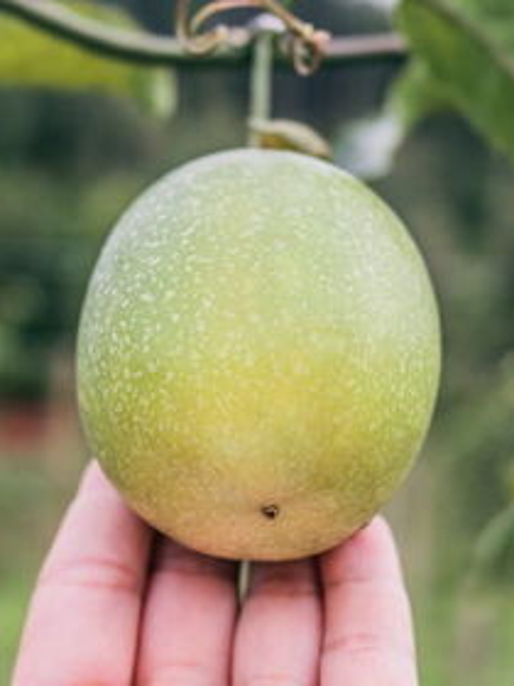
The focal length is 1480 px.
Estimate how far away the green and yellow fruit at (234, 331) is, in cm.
24.7
